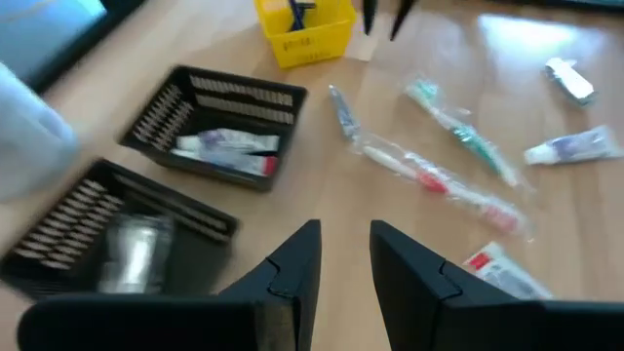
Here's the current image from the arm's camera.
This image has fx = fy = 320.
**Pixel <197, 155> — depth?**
approximately 31.6 cm

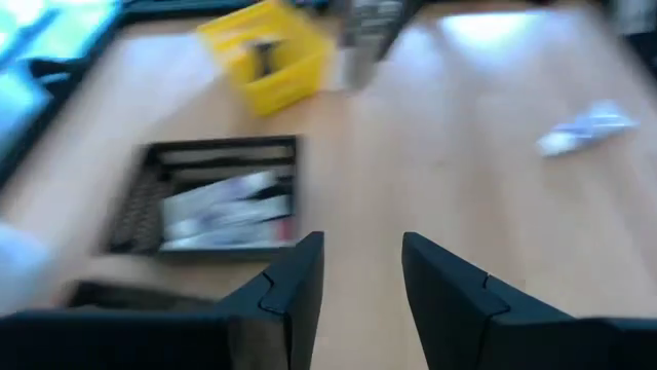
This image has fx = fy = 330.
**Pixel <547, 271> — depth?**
approximately 26.2 cm

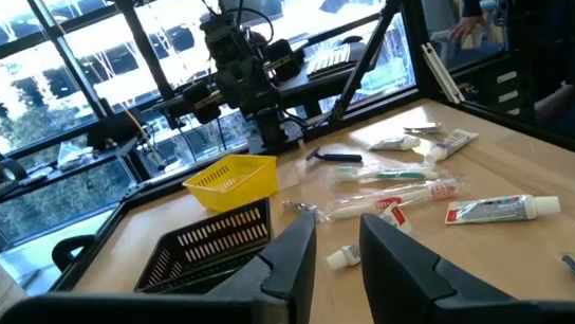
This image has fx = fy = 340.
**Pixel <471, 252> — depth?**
approximately 31.0 cm

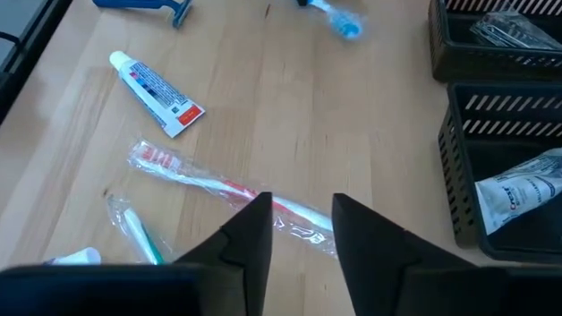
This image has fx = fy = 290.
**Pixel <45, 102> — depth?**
approximately 26.5 cm

